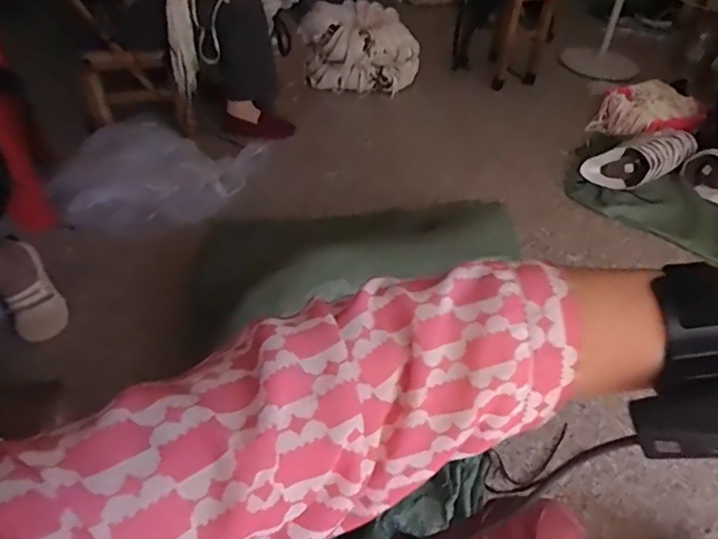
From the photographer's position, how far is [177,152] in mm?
1575

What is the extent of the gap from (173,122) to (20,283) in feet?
2.185

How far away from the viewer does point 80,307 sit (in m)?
1.460

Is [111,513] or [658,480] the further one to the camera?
[658,480]

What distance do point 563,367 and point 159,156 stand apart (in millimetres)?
1485

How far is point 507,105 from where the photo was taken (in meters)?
2.096

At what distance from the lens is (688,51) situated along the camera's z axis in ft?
7.790

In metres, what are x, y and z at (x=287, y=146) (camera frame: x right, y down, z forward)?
(-0.240, -0.421, 1.913)

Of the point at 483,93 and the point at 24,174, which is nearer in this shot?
the point at 24,174

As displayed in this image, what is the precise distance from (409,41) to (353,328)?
6.368ft

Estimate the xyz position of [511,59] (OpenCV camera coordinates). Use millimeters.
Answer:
(612, -839, 2156)

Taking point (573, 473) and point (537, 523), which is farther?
point (573, 473)

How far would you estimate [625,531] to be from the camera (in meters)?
0.934

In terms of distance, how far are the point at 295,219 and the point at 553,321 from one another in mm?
1370

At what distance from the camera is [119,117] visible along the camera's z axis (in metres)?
1.595

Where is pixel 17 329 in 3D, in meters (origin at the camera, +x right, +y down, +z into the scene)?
(-0.684, 0.121, 1.167)

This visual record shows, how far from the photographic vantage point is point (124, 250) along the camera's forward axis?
149.5 cm

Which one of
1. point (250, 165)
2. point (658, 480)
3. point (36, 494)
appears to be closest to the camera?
point (36, 494)

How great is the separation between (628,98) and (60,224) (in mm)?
1890

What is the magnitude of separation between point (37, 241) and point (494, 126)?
4.721 ft

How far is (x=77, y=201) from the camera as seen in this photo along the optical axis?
1456 millimetres

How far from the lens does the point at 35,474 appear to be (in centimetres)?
18.4

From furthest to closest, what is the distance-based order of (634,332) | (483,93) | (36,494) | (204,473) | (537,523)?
(483,93) > (537,523) > (634,332) > (204,473) > (36,494)
